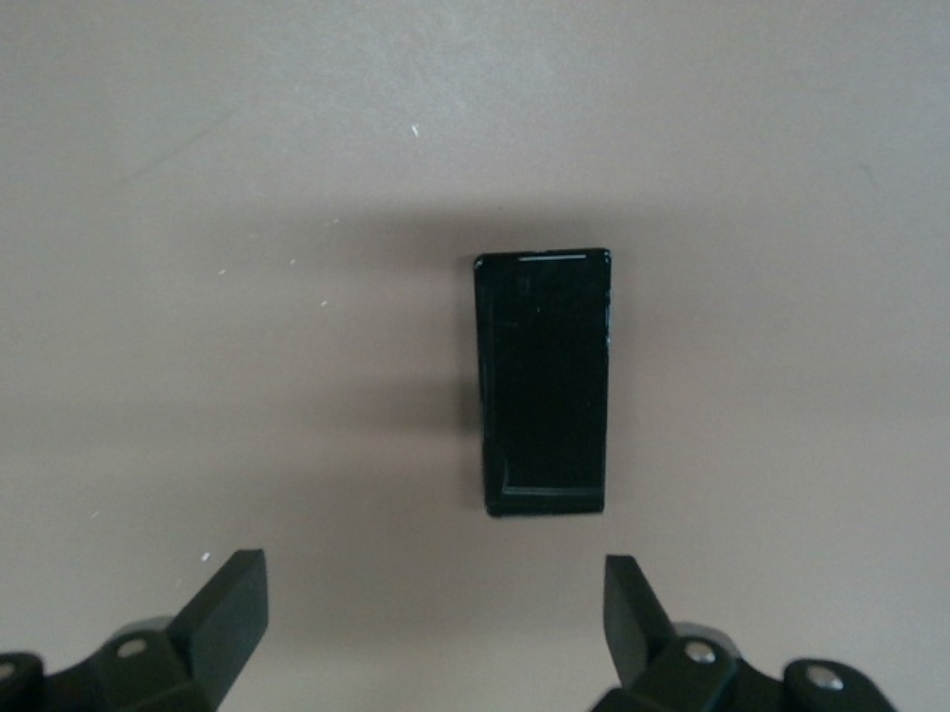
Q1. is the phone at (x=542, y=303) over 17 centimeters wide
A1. No.

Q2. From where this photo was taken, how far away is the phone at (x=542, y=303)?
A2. 30.3 centimeters.

